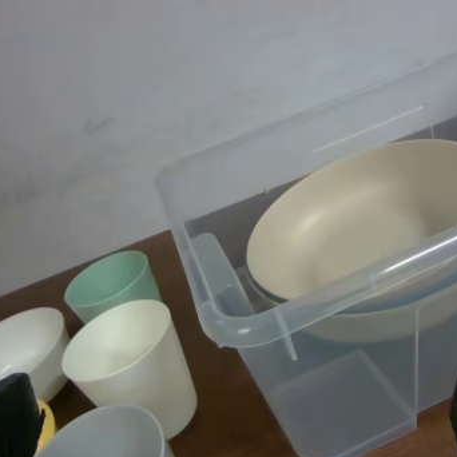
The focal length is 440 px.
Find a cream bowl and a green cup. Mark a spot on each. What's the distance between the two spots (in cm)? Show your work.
Cream bowl: at (401, 191), depth ~ 41.3 cm
Green cup: at (119, 271), depth ~ 40.4 cm
Offset in the image plane ~ 27.6 cm
Depth offset = 41.3 - 40.4 = 0.9 cm
Total distance = sqrt(offset in the image plane**2 + depth offset**2) = sqrt(27.6**2 + 0.9**2) = 27.6 cm
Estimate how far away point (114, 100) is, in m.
0.546
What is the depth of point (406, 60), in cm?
60.5
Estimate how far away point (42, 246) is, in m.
0.600
